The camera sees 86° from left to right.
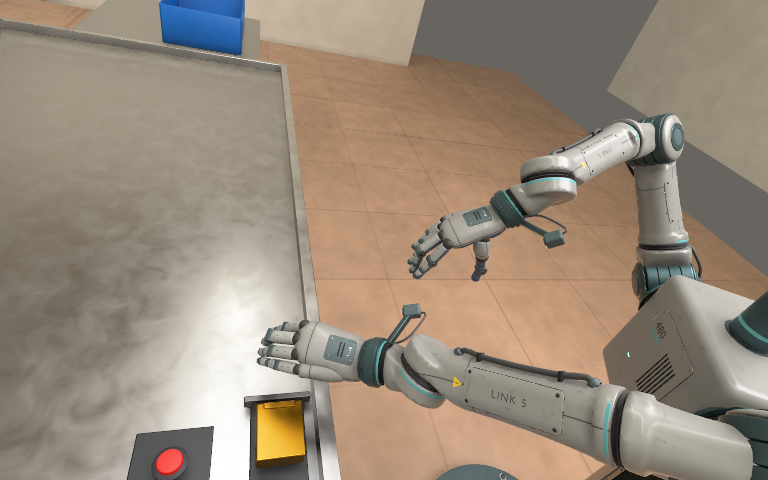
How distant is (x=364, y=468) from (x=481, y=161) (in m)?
2.85

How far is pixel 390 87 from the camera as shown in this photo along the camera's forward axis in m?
4.62

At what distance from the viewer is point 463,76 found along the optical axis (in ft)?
18.68

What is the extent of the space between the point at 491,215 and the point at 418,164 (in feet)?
9.03

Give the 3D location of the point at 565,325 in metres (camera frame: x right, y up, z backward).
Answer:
(1.005, -0.473, -2.264)

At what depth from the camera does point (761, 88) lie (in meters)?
4.99

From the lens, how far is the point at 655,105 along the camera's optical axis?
6.29 m

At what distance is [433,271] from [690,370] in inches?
68.73

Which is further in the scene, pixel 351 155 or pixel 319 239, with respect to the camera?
pixel 351 155

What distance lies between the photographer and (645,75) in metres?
6.47

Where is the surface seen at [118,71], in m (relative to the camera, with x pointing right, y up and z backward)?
(-0.912, 0.579, -1.404)

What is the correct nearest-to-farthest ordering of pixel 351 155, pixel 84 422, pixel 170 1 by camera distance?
pixel 84 422 → pixel 170 1 → pixel 351 155

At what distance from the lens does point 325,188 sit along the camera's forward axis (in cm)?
274.8

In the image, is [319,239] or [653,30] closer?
[319,239]

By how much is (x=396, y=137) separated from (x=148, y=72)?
7.874ft

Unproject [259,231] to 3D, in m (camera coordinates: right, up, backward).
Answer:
(-0.289, 0.020, -0.949)

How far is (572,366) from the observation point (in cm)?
204.4

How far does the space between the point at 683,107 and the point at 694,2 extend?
4.790ft

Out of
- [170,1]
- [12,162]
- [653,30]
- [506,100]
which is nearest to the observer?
[12,162]

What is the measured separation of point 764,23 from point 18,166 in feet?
23.75

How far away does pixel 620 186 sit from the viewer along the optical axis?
3976 mm

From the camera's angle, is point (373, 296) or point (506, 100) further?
point (506, 100)

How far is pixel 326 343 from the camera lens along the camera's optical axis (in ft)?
1.81
